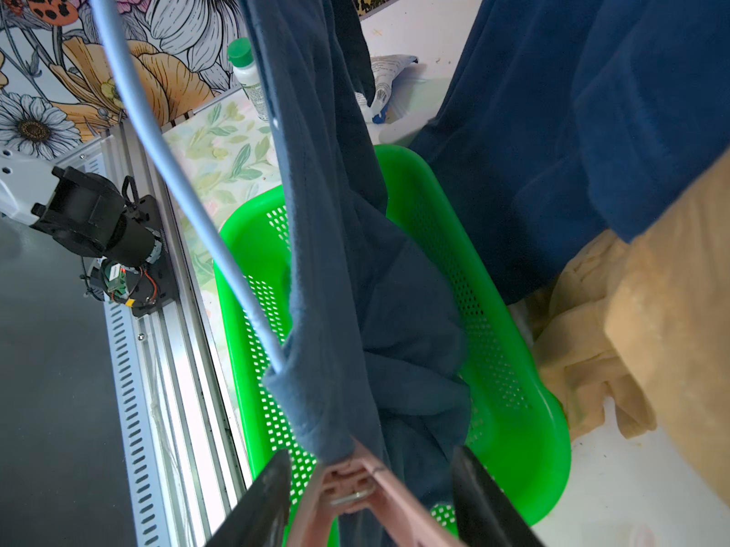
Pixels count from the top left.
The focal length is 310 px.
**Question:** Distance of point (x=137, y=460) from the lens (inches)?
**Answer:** 15.3 inches

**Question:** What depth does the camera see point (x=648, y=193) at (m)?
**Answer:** 0.094 metres

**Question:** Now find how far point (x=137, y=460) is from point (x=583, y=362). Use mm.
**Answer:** 510 millimetres

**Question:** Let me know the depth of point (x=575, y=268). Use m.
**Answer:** 0.228 metres

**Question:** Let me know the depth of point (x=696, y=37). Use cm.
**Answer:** 7.6 centimetres

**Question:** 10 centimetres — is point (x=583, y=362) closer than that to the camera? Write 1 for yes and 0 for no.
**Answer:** 0

